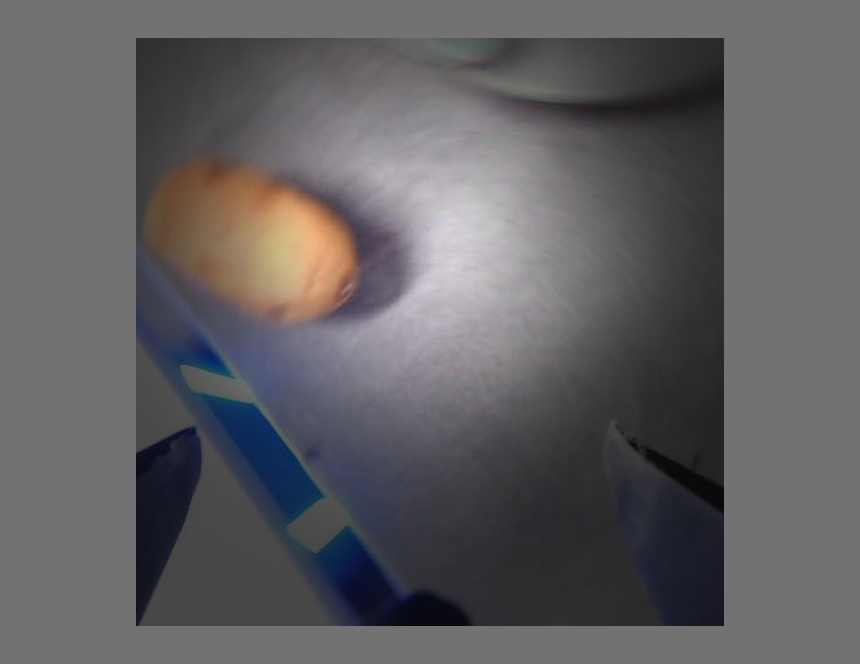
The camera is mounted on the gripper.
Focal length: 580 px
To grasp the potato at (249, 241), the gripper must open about 0.054 metres.
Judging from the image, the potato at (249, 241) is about 0.094 metres long.
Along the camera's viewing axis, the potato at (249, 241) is 0.227 metres out.
